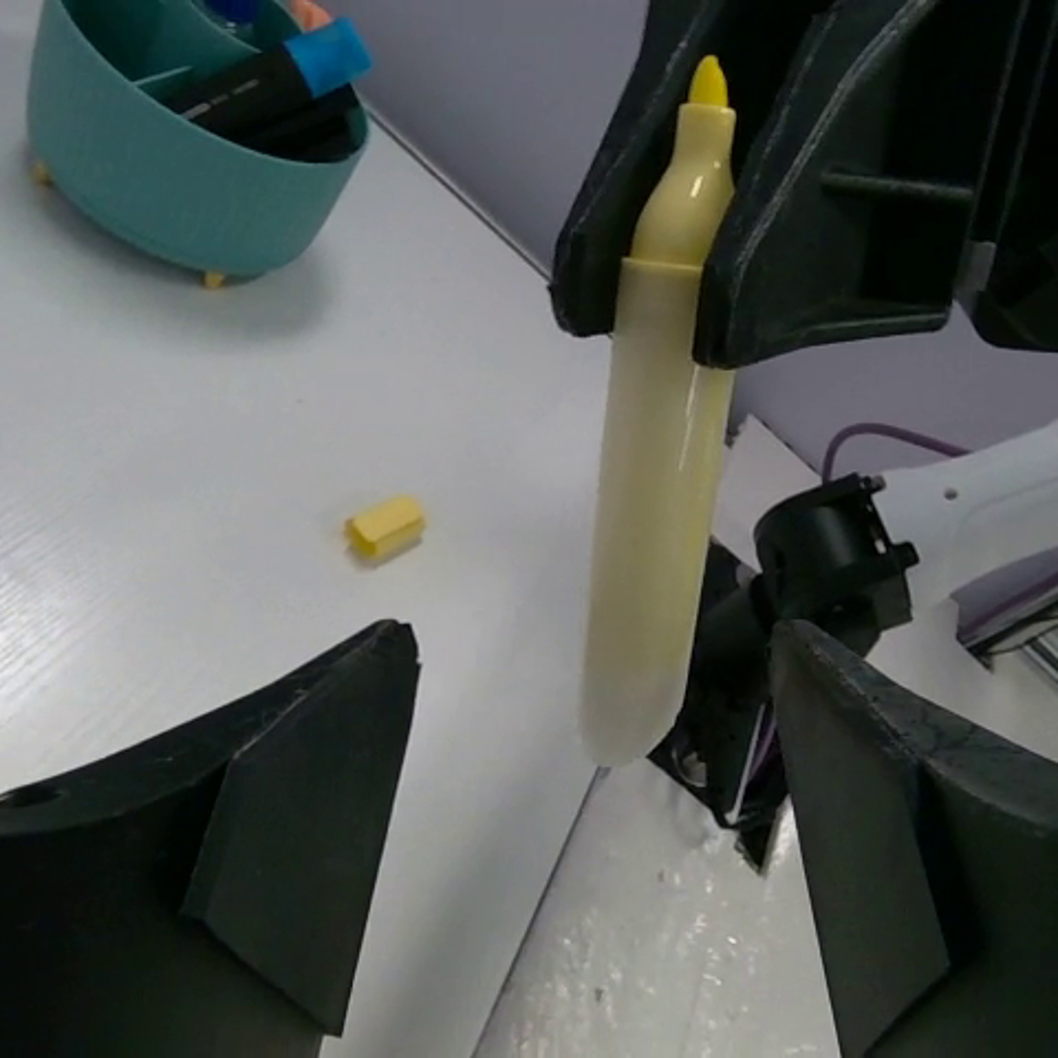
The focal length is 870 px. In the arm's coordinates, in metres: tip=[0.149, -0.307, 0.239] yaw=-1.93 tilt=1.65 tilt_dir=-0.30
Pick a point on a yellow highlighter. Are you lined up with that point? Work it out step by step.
Yellow highlighter: pixel (668, 402)
Spot straight below the gripper: (197, 992)
Error right in the image ≈ -0.018 m, after correcting for the viewing angle (in raw pixels, the point is right of the landing spot)
Error up in the image ≈ 0.001 m
Image right, in the arm's axes = (cos(yaw), sin(yaw)) = (cos(-1.93), sin(-1.93)) = (-0.352, -0.936)
Image up, in the arm's axes = (-sin(yaw), cos(yaw)) = (0.936, -0.352)
Move = error right · image right + error up · image up = -0.018 · (-0.352, -0.936) + 0.001 · (0.936, -0.352) = (0.007, 0.016) m
New position = tip + move = (0.149, -0.307) + (0.007, 0.016) = (0.156, -0.291) m
Distance to move = √(0.007² + 0.016²) = 0.017 m
Lined up (within 0.02 m)? 0.017 < 0.02, so yes
